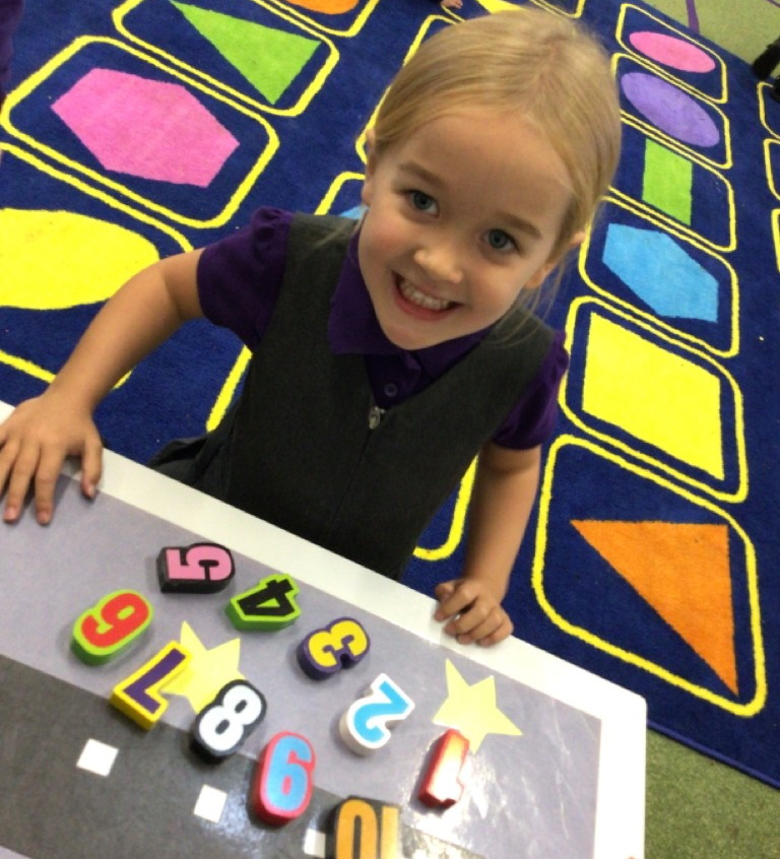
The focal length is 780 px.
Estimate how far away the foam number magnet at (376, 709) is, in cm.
46.0
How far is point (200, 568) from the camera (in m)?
0.468
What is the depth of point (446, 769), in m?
0.458
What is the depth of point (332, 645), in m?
0.475
